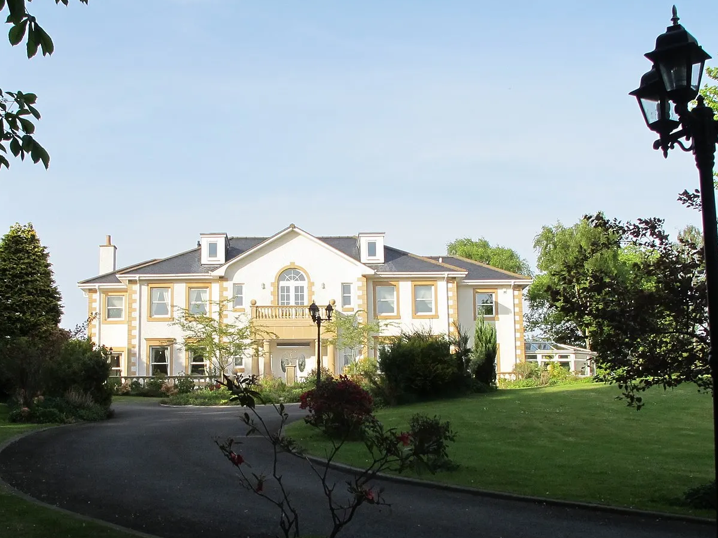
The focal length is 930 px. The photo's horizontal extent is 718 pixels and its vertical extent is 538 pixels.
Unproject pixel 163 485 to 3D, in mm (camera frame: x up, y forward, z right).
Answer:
(-3448, 14386, -3118)

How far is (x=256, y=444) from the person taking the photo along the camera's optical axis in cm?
2163

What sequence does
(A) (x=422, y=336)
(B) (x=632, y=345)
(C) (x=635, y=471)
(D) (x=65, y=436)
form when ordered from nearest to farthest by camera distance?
(B) (x=632, y=345)
(C) (x=635, y=471)
(D) (x=65, y=436)
(A) (x=422, y=336)

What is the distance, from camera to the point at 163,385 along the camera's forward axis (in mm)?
44436

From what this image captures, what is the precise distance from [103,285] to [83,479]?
1568 inches

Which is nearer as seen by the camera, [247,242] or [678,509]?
[678,509]

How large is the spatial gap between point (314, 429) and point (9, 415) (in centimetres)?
872

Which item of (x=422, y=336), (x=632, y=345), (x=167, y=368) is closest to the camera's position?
(x=632, y=345)

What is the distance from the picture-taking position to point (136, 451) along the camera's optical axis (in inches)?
737

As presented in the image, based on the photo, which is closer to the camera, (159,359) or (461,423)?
(461,423)

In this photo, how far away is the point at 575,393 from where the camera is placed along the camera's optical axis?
3229 centimetres

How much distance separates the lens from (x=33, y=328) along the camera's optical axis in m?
47.4

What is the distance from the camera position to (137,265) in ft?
177

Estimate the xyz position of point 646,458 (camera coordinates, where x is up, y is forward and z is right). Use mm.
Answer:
(-3795, 18572, 5733)

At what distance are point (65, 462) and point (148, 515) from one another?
569 cm

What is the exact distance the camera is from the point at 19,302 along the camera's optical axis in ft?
158

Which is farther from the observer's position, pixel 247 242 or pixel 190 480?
pixel 247 242

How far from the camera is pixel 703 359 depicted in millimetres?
12652

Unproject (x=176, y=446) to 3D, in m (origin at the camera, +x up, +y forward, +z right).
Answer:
(-3.87, 19.78, -3.97)

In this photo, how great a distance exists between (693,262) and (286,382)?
119ft

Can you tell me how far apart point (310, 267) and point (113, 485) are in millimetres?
38157

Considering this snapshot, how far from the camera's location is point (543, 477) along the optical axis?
52.5 feet

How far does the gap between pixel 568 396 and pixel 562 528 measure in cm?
1981
